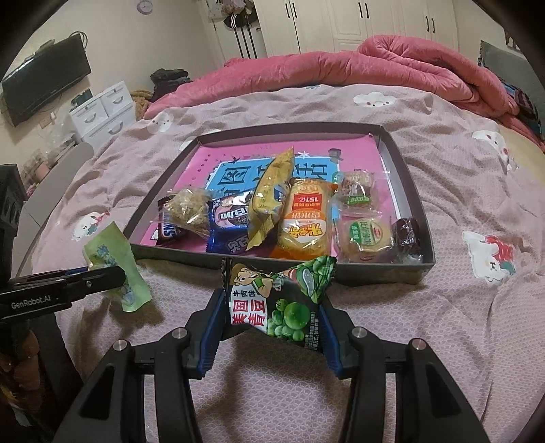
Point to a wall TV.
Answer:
[44,82]

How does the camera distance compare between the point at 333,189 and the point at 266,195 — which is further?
the point at 333,189

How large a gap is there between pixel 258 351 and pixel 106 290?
0.147 m

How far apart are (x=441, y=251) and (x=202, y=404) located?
23.3cm

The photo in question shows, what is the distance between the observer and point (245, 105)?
1.364 feet

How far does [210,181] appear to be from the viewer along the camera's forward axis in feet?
0.885

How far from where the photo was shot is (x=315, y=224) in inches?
6.21

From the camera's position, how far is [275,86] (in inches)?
21.36

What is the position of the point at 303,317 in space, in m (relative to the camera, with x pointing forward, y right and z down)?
(0.094, 0.016, 0.037)

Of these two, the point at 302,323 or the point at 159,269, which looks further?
the point at 159,269

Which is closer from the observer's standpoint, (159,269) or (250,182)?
(159,269)

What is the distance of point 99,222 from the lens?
28.0cm

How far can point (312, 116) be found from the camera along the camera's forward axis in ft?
1.030

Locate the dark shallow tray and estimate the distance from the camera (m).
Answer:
(392, 273), 0.126 m

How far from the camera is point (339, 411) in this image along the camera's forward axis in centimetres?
9.2

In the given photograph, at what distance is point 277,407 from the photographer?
0.104 metres

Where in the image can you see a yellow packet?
(273,198)

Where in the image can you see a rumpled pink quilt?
[341, 68]

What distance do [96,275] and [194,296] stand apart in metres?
0.090

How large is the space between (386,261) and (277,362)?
104 millimetres

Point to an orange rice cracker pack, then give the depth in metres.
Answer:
(303, 222), 0.162 metres

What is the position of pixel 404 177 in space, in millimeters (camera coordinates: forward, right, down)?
(180, 140, -64)

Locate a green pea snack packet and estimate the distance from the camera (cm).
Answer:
[279, 300], 9.8 cm
